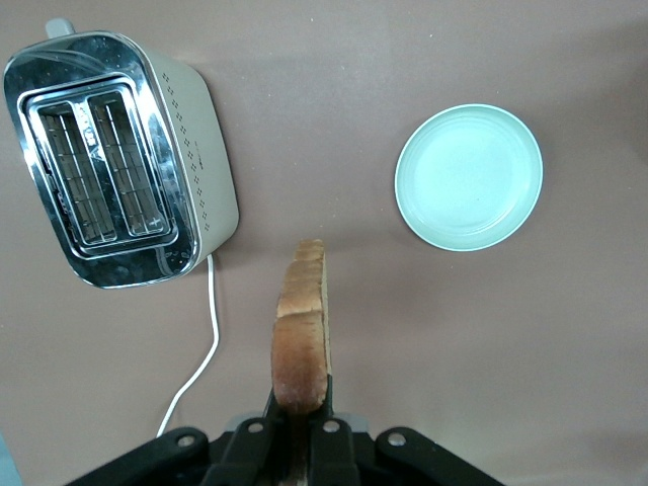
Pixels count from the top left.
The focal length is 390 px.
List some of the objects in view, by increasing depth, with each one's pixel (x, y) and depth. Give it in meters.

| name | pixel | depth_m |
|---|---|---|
| silver toaster | [122, 141] | 0.393 |
| light blue object | [470, 176] | 0.550 |

